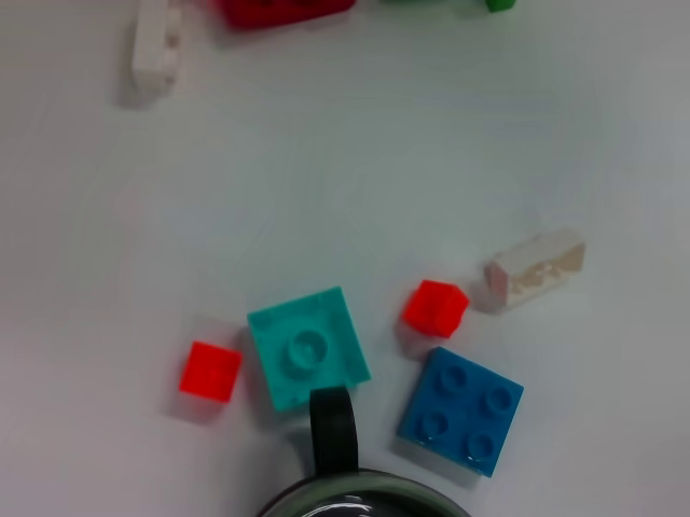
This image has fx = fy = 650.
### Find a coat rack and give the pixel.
I don't see a coat rack.

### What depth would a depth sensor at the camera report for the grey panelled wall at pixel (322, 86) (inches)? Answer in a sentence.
I don't see any grey panelled wall in this image.

### Check whether the distance from the camera to the blue block at pixel (460, 409) is below 4 in. True or false?
False

